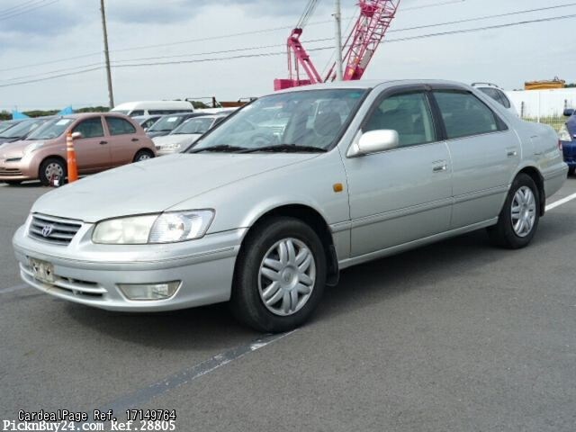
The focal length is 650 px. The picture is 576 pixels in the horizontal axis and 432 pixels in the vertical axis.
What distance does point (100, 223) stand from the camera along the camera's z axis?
366cm

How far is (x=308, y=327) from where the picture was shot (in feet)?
13.4

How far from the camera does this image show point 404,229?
4.73 metres

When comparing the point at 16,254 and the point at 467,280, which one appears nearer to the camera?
the point at 16,254

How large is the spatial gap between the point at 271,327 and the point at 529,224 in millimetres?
3232

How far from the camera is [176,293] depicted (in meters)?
3.58

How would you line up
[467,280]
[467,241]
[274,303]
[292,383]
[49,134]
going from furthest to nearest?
[49,134], [467,241], [467,280], [274,303], [292,383]

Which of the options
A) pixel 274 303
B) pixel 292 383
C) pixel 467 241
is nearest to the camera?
pixel 292 383

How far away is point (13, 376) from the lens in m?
3.45

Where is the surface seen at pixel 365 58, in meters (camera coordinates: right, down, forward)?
(4.57, -9.22, 37.91)

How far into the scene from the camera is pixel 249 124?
16.9 ft

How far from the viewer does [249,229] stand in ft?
12.5

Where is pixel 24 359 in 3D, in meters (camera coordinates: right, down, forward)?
(-1.50, 0.82, 3.69)

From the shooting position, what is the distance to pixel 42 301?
4824 mm

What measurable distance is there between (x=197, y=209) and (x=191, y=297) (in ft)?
1.62

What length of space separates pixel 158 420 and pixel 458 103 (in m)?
3.80

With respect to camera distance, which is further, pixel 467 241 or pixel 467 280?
pixel 467 241

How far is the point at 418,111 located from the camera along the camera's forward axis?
511 centimetres

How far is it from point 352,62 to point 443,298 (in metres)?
34.6

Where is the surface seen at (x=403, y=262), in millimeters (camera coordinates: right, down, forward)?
(1019, 408, 5691)

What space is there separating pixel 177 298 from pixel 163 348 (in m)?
0.41

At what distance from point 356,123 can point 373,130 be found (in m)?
0.18

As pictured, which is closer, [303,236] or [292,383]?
[292,383]
